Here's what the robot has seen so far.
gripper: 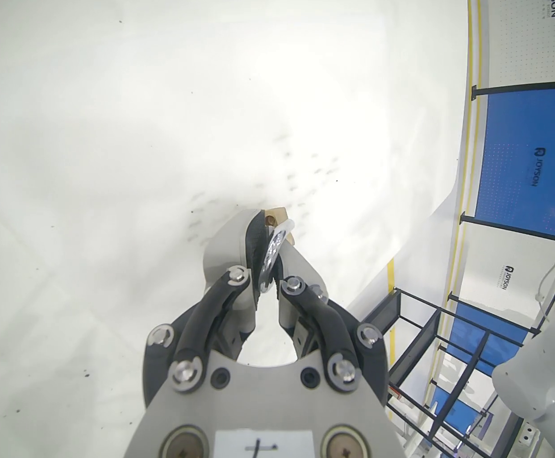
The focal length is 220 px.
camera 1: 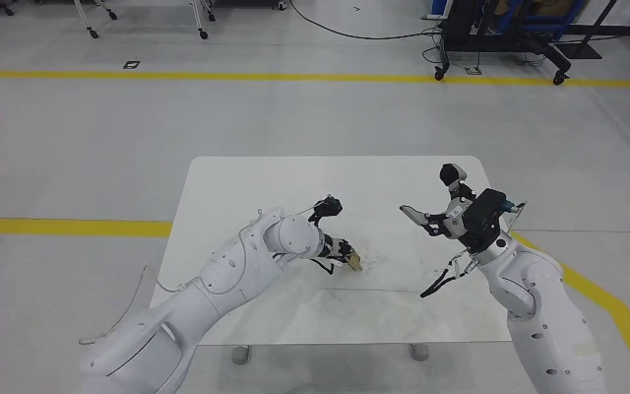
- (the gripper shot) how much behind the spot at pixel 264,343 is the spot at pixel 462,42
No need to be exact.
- roughly 9 centimeters
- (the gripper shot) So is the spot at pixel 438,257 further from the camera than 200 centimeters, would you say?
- yes
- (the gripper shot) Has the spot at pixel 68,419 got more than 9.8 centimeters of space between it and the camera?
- yes
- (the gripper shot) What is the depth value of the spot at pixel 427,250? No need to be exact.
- roughly 254 centimeters
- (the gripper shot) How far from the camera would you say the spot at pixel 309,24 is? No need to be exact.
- roughly 15 centimeters
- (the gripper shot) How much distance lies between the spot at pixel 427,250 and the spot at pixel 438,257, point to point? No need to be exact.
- roughly 50 centimeters
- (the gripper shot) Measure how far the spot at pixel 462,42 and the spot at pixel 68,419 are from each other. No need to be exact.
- roughly 64 centimeters
